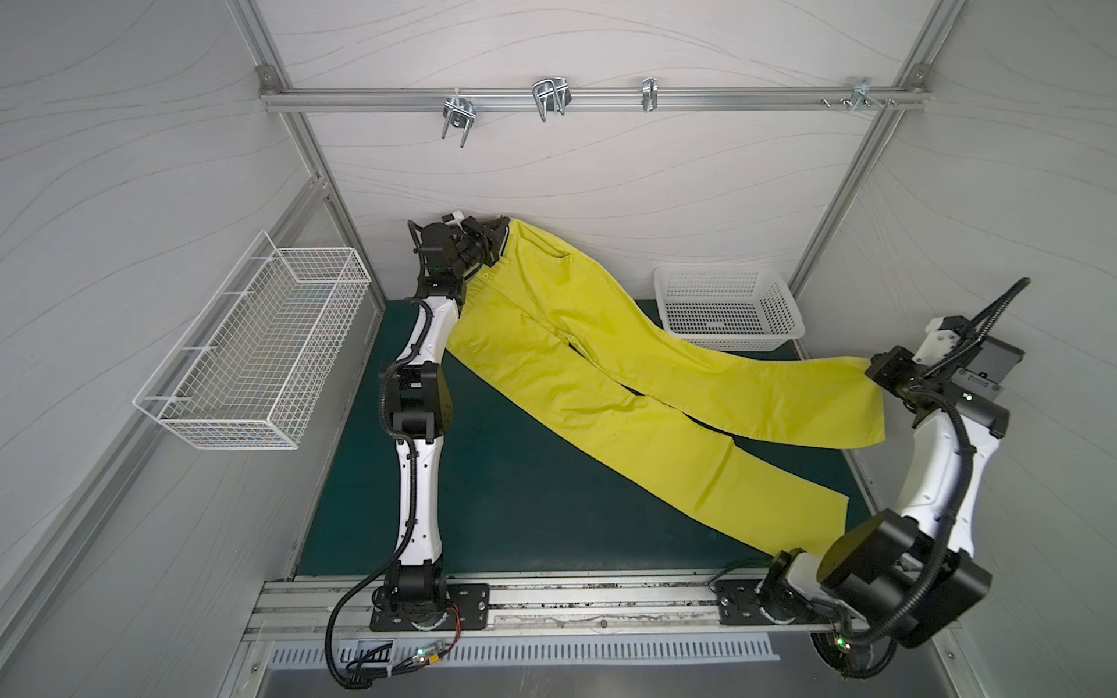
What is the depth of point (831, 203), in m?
1.024
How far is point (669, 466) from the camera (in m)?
0.939
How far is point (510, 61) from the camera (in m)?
0.789
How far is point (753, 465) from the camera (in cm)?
92.6
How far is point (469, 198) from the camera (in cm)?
101.0
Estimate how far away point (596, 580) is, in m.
0.785
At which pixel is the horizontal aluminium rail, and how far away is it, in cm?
(271, 99), 78.7 cm
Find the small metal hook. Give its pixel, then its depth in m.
(650, 96), 0.800 m
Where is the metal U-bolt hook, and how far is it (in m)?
(461, 111), 0.799 m
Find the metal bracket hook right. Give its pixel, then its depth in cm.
(863, 96), 77.7 cm
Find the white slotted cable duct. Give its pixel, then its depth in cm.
(741, 645), 72.1 cm
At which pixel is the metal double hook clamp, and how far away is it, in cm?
(553, 95), 78.1 cm
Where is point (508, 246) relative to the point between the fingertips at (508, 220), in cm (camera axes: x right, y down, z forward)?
-0.2, 5.5, 1.6
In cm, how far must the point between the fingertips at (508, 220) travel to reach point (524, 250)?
7.5
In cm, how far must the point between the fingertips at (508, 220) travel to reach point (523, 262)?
9.9
